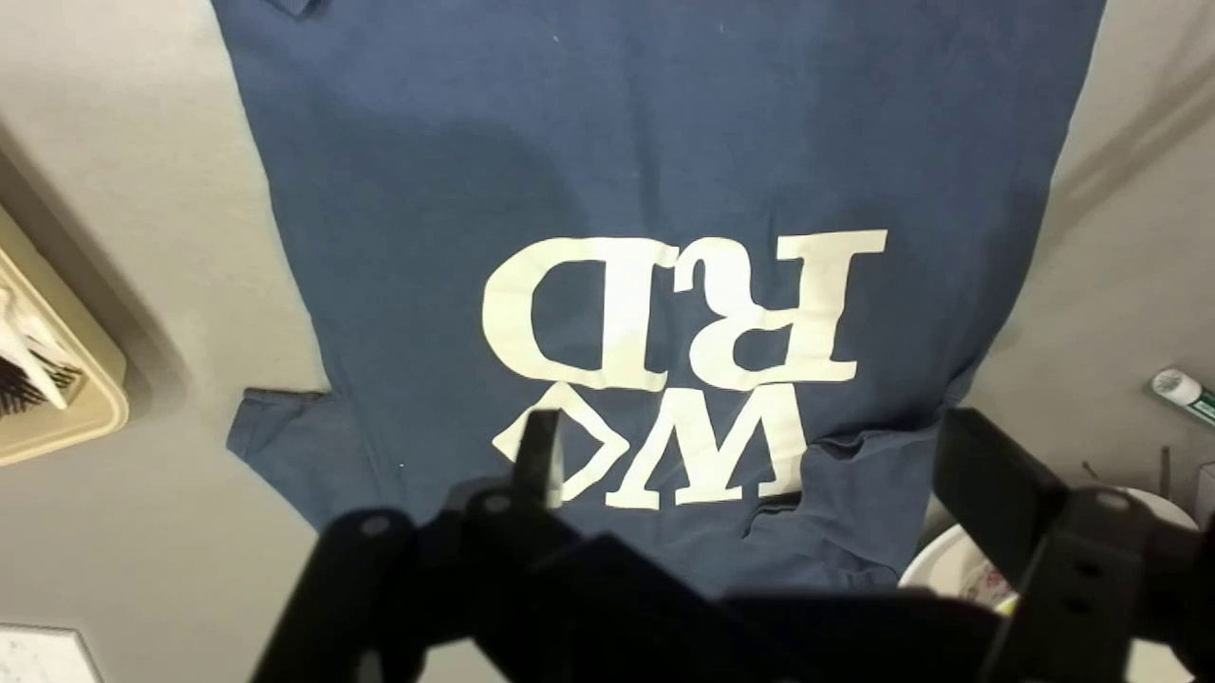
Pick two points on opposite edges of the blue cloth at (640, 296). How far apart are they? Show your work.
Real size ≈ 44.1 cm
Edge pixels: (303, 296), (1015, 296)
Size in the image = 1015 − 303 = 712 px
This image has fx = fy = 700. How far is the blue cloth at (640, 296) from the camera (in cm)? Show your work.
Depth = focal length × real size / size in the image = 700 × 44.1 / 712 = 43.4 cm
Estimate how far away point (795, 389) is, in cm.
46.4
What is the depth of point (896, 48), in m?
0.355
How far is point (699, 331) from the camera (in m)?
0.443
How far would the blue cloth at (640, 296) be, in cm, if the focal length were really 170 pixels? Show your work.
Depth = focal length × real size / size in the image = 170 × 44.1 / 712 = 10.5 cm
